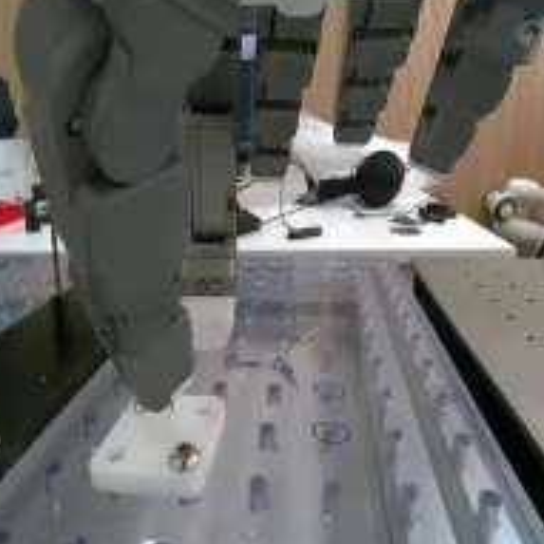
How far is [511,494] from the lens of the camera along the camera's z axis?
12.3cm

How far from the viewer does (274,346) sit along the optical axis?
214 mm

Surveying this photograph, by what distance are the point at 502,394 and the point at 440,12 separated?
2.446 meters

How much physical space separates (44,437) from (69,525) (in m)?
0.046

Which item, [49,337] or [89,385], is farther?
[49,337]

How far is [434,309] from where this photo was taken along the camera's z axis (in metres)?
0.272

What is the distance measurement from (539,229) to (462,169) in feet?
1.570

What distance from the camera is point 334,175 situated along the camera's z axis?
100.9cm

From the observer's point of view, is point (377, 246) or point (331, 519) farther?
point (377, 246)

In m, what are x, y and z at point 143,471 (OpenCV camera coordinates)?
(-0.042, 0.049, 0.127)

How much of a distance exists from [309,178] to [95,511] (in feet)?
3.071

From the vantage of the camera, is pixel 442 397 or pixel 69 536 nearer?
pixel 69 536

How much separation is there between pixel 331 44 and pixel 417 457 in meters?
2.540

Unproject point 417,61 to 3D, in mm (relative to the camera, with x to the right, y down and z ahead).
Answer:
(832, -910, 2226)

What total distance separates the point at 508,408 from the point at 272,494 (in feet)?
0.365

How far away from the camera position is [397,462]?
0.138m

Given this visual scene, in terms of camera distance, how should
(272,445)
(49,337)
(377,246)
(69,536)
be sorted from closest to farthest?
(69,536) < (272,445) < (49,337) < (377,246)

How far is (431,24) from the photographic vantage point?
7.165 ft

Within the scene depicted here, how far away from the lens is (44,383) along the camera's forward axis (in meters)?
0.175

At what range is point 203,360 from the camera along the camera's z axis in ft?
0.666

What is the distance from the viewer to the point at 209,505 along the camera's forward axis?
0.409 feet

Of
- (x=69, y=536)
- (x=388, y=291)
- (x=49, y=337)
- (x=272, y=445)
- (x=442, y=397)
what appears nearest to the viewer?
(x=69, y=536)

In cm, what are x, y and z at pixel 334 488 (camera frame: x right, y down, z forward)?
(2.1, 5.5, 12.9)
